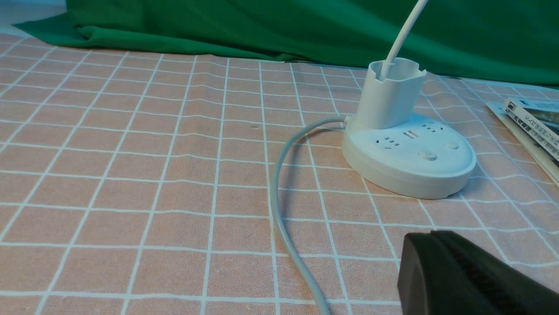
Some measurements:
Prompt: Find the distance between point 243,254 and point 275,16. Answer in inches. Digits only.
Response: 16.2

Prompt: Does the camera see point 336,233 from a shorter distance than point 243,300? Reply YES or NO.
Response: NO

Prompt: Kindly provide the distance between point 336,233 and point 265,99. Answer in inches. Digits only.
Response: 9.3

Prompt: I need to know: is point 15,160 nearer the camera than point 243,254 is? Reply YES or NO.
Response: NO

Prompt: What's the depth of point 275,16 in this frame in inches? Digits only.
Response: 23.2

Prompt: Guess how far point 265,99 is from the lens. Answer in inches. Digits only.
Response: 19.8

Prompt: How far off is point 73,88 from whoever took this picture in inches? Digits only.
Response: 18.3

